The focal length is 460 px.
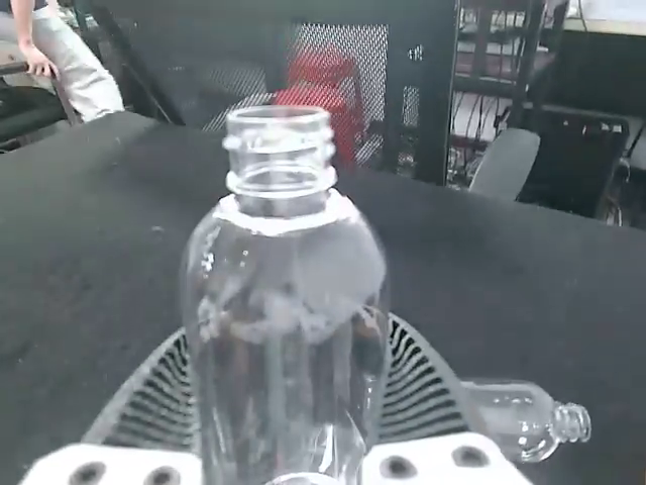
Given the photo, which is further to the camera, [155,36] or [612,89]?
[612,89]

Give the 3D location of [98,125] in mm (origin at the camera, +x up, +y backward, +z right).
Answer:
(183, -751, -356)

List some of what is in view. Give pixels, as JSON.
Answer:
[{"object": "open bottle", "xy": [284, 334]}]

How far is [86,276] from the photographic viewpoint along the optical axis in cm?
42.4

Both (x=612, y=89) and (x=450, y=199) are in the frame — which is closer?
(x=450, y=199)

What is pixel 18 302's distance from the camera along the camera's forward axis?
0.40m

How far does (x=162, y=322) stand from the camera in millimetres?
368

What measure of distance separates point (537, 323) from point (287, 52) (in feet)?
1.54

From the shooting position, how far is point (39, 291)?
41.0 centimetres

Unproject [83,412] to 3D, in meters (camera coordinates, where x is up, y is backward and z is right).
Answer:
(-0.115, -0.303, -0.154)

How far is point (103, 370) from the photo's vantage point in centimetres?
33.1

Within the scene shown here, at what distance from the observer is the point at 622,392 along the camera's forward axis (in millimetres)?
291

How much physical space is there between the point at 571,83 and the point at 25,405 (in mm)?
1778

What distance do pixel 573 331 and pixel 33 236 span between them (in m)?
0.51

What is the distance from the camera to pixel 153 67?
2.476 ft

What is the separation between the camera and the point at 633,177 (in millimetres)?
1711

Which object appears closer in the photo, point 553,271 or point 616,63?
point 553,271

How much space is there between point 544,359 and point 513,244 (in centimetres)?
13.4
